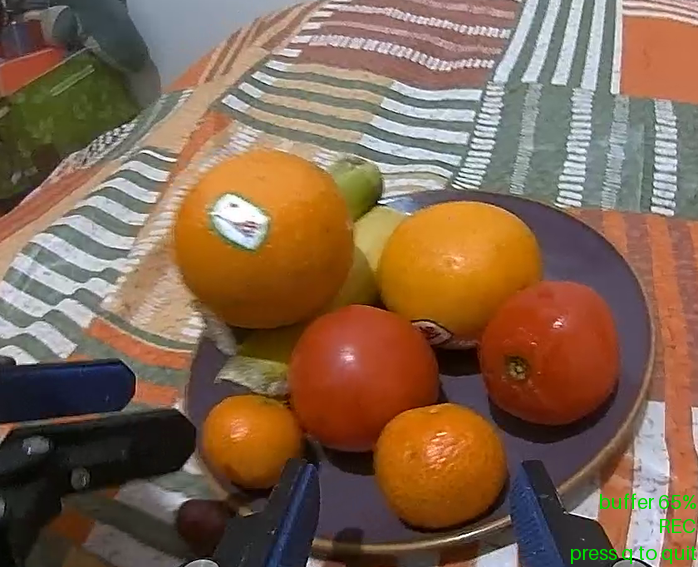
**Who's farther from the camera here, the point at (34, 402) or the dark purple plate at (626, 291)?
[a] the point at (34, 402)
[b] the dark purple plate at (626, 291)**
b

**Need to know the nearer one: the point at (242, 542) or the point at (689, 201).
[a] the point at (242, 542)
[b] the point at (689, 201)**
a

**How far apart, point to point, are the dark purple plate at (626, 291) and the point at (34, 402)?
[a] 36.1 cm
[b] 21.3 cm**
b

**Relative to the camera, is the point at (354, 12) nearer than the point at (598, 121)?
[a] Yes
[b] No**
b

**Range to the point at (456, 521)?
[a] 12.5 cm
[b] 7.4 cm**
a

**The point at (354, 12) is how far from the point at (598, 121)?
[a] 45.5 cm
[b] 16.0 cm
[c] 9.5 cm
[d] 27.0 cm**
d

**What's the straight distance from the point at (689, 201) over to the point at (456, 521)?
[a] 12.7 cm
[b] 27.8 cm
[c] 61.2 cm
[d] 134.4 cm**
b

